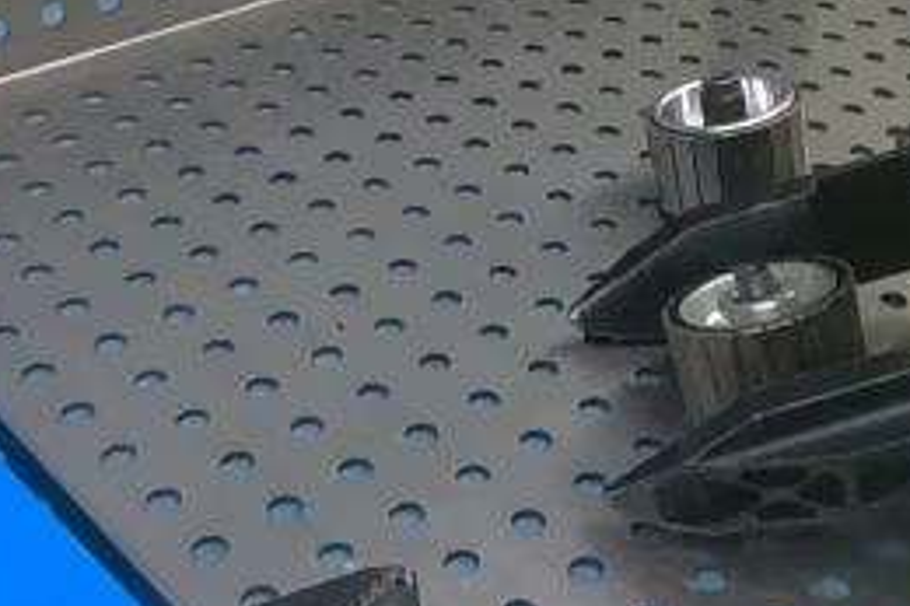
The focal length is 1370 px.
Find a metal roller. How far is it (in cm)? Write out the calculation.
Position in the image: (761, 324)
Opposite edges: (675, 361), (854, 289)
Size in the image = √((854 − 675)² + (361 − 289)²) = 193 px
Physical size ≈ 3.4 cm
Depth = focal length × physical size ÷ size in the image = 1370 × 3.4 ÷ 193 = 24.1 cm
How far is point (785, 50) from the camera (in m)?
0.38
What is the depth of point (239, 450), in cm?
24.8
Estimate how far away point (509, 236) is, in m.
0.30
